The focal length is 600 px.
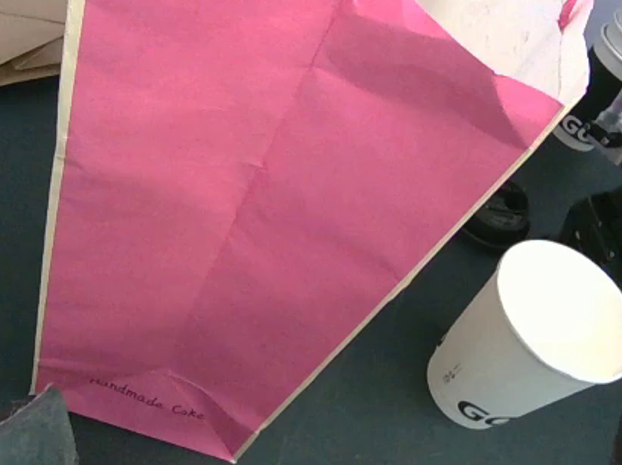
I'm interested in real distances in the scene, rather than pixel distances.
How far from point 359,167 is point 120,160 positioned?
0.210 feet

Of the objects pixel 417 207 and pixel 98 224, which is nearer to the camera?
pixel 417 207

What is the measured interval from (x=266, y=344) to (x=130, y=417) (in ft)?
0.391

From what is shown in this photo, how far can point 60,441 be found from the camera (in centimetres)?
9.4

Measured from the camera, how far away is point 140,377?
0.946 ft

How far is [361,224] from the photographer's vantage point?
0.168 m

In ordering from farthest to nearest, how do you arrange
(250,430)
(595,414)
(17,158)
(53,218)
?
(595,414)
(17,158)
(250,430)
(53,218)

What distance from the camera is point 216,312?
232 millimetres

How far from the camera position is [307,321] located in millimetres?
208

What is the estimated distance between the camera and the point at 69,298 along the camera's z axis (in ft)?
0.728

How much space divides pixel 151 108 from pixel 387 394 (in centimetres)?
27.7

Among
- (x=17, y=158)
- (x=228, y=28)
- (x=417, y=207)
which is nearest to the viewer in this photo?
(x=228, y=28)

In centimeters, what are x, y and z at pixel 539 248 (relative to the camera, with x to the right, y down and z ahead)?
(12.9, 0.9, 33.1)

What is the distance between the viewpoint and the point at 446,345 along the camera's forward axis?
0.366m

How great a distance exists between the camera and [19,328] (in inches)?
12.88

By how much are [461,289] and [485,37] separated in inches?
9.92

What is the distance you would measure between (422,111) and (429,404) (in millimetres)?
285

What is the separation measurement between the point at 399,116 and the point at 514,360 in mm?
206

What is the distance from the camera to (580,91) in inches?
4.93

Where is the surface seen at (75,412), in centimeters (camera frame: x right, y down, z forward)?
(-11.8, 9.1, 30.6)

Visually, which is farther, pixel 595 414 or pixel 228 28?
pixel 595 414

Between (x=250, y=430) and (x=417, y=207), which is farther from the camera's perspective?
(x=250, y=430)

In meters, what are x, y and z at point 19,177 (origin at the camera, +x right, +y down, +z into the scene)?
(-0.183, -0.035, 0.382)
